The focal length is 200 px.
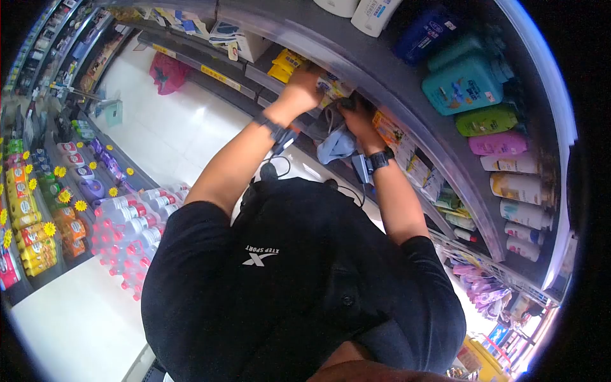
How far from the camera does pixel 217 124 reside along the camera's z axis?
143.4 cm

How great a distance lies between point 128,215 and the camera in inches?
27.15

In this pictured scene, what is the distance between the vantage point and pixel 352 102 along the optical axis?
0.438 metres

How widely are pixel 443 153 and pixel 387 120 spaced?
0.221m

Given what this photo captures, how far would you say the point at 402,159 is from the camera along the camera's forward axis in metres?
0.544

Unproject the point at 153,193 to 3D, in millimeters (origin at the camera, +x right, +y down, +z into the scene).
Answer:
(-787, 27, 992)

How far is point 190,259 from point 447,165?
0.491 meters

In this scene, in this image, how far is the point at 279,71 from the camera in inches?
21.26

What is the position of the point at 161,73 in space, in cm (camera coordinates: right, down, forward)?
(-100.2, -93.8, 114.7)

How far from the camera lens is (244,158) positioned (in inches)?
13.80

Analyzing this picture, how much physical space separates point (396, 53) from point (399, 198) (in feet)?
0.974

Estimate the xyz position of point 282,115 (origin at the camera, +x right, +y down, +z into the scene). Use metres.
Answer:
(-0.004, -0.145, 0.365)

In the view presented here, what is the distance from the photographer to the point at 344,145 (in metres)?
0.467

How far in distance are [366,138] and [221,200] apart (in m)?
0.331

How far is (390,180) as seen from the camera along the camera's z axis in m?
0.371

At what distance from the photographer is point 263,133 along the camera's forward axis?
14.08 inches
